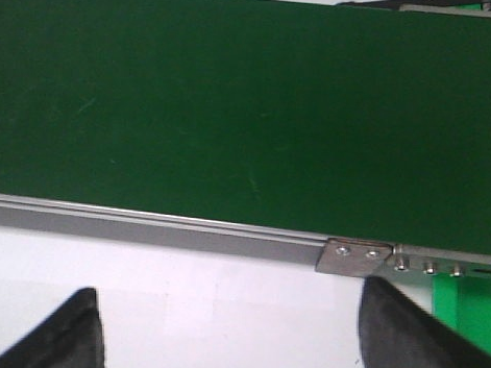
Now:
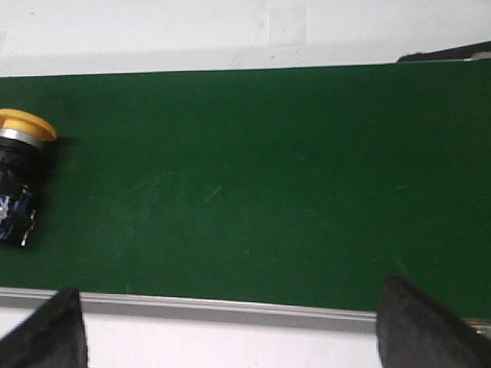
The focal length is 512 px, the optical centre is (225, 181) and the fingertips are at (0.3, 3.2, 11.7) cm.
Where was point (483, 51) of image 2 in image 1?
[410, 4]
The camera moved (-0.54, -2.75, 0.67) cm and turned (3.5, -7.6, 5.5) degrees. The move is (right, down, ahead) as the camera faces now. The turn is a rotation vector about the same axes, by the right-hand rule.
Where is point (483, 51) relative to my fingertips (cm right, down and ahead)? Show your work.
Match in image 1: (410, 4)
Lens distortion: small
With the camera's turn undone = (410, 4) rotated by (-3.5, 7.6, -5.5) degrees = (469, 9)
Shift in y = 9 − 51 = -42 px
Pixels from centre = 9 − 181 = -172 px
Depth = (focal length × move down − pixels from centre × move ahead) / shift = (512 × (-2.75) − (-172) × 0.67) / (-42) = (-1408 − (-115.24)) / (-42) = -1292.76 / (-42) = 30.8 cm
Right of the camera ≈ 15.3 cm
Down from the camera ≈ -7.7 cm
From the fingertips = (right, down, depth) − fingertips = (15.3, -7.7, 30.8) − (0.3, 3.2, 11.7) = (15.0, -10.9, 19.1) cm
Between the fingers? no
